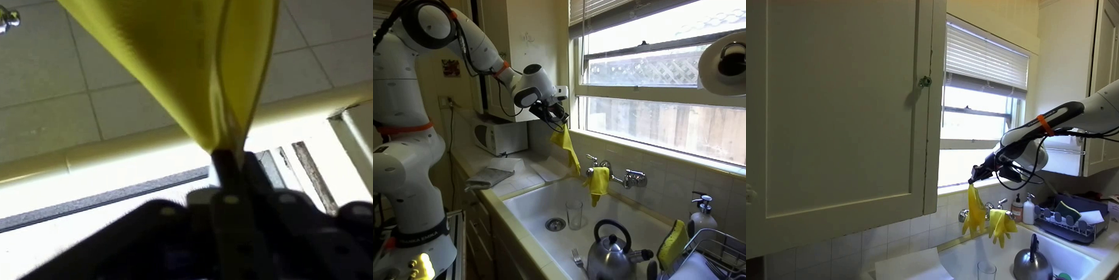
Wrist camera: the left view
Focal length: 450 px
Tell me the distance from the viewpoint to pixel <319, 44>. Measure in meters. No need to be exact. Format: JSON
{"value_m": 0.45}
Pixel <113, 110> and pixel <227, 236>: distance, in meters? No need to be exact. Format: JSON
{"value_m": 0.28}
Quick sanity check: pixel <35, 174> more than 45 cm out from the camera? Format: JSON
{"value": false}
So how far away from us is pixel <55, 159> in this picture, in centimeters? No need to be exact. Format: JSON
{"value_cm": 34}
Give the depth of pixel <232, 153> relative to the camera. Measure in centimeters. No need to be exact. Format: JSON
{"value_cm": 16}
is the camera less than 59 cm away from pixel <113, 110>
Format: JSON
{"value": true}
